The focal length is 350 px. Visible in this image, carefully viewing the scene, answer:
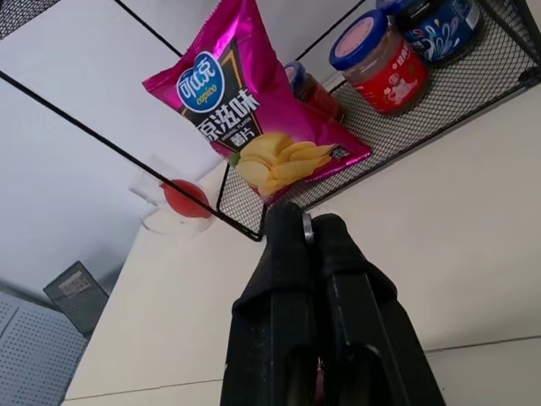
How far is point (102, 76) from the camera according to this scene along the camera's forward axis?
580 millimetres

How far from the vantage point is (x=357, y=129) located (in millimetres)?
384

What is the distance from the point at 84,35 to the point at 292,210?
1.915 feet

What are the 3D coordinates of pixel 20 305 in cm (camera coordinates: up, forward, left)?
(-39.3, 130.5, 95.7)

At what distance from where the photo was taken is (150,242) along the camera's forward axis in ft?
2.435

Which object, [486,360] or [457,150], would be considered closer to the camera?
[486,360]

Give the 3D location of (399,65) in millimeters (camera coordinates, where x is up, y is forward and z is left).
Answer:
(121, 303, -113)

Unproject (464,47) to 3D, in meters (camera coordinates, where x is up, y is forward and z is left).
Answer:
(0.140, 0.310, -0.174)

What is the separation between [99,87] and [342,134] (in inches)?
18.56

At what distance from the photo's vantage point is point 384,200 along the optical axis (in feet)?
0.968

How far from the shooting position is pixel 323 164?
34.6 cm

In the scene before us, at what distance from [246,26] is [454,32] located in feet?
0.589

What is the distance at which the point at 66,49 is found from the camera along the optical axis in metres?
0.551

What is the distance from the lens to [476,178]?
241mm

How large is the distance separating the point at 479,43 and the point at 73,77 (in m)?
0.599

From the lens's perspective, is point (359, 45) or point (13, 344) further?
point (13, 344)

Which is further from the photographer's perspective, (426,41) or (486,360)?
(426,41)

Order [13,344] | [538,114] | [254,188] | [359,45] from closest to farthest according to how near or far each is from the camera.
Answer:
[538,114] < [359,45] < [254,188] < [13,344]

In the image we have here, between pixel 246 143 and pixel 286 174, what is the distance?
52 millimetres

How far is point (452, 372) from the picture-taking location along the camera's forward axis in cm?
18.6

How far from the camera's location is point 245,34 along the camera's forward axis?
0.952 feet

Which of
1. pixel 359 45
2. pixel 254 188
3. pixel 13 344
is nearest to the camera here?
pixel 359 45

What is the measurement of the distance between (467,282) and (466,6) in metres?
0.236
